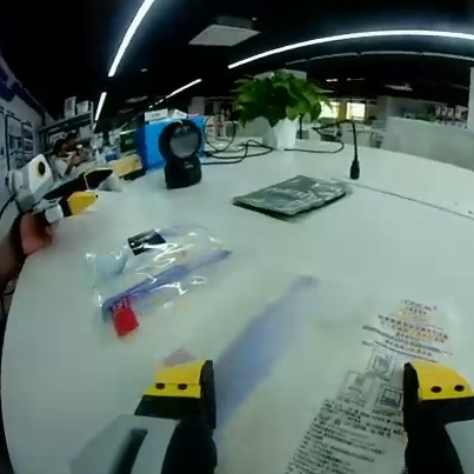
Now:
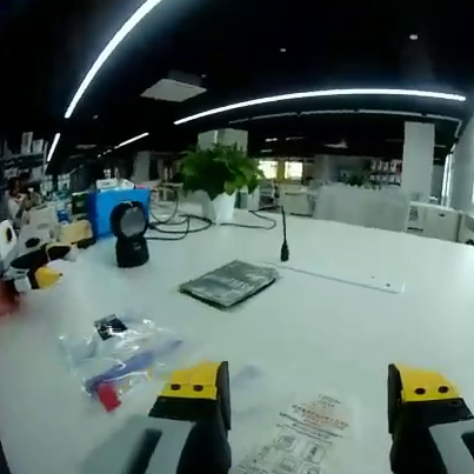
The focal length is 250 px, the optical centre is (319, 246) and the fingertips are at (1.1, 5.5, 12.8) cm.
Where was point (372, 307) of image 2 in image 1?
[455, 229]
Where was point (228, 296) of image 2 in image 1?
[292, 206]
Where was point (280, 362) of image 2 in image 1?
[356, 273]
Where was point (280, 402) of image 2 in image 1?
[359, 312]
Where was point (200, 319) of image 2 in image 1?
[257, 229]
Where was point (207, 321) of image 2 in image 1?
[265, 231]
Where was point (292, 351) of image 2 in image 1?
[366, 264]
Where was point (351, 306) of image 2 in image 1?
[431, 225]
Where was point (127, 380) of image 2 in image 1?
[158, 294]
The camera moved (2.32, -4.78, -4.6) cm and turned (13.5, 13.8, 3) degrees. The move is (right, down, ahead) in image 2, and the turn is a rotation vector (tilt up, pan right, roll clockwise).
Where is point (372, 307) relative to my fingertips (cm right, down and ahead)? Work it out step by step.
In image 1: (455, 229)
Lens distortion: too large to triangulate
Depth by eye ≈ 36.3 cm
Right of the camera ≈ 7.9 cm
Down from the camera ≈ 9.1 cm
Offset = (right, down, depth) - fingertips = (7.9, 9.1, 36.3) - (1.1, 5.5, 12.8) = (6.8, 3.6, 23.5) cm
Is that point where the fingertips would close? no
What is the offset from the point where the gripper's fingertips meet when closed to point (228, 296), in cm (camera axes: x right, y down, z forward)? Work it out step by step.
In image 1: (292, 206)
Lens distortion: too large to triangulate
Depth by eye ≈ 34.2 cm
Right of the camera ≈ -13.2 cm
Down from the camera ≈ 7.3 cm
Offset = (right, down, depth) - fingertips = (-13.2, 7.3, 34.2) - (1.1, 5.5, 12.8) = (-14.3, 1.8, 21.4) cm
Is that point where the fingertips would close? no
